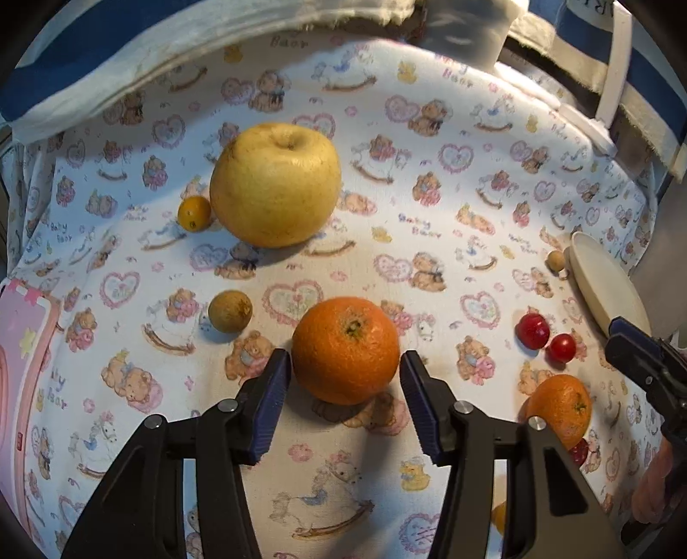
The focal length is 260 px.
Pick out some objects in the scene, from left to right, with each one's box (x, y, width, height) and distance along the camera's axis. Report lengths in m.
1. small yellow tomato: [177, 196, 35, 36], 0.165 m
2. yellow apple: [210, 123, 132, 125], 0.133 m
3. red cherry: [516, 313, 34, 37], 0.149 m

